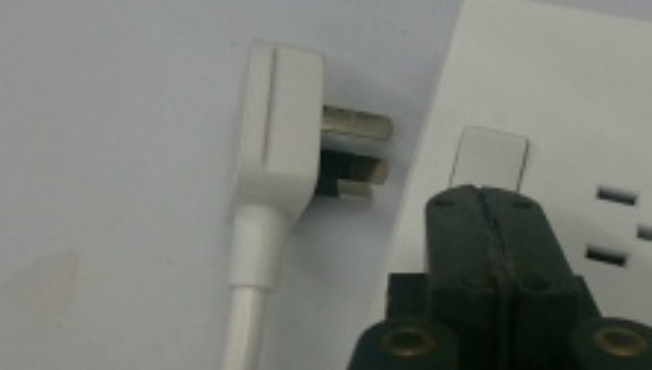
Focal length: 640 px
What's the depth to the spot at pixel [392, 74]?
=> The camera is 6.7 in from the spot at pixel [392, 74].
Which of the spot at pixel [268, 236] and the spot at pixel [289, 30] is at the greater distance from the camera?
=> Probably the spot at pixel [289, 30].
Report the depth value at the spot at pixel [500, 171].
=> I'd say 5.0 in.
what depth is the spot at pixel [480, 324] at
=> About 2.9 in.
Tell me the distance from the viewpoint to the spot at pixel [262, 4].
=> It's roughly 7.4 in from the lens.
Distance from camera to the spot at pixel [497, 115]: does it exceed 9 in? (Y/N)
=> N
